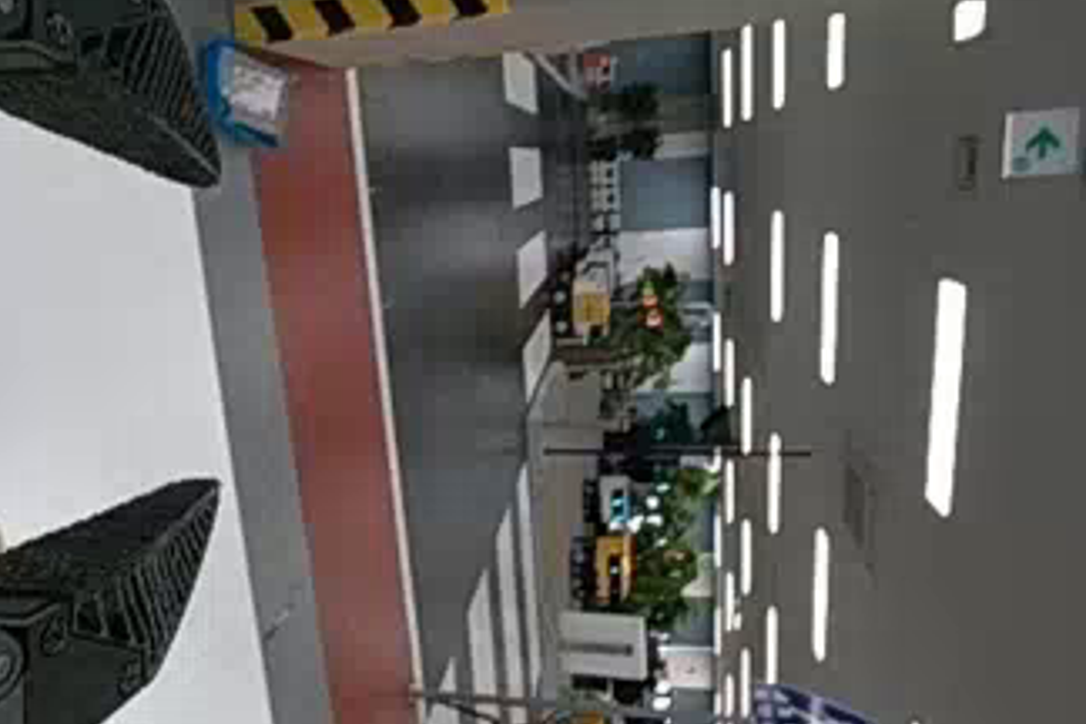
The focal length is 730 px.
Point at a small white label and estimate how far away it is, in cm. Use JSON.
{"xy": [1044, 132], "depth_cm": 252.7}
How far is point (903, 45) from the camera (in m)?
4.309
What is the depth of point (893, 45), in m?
4.477
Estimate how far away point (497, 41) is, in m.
2.484
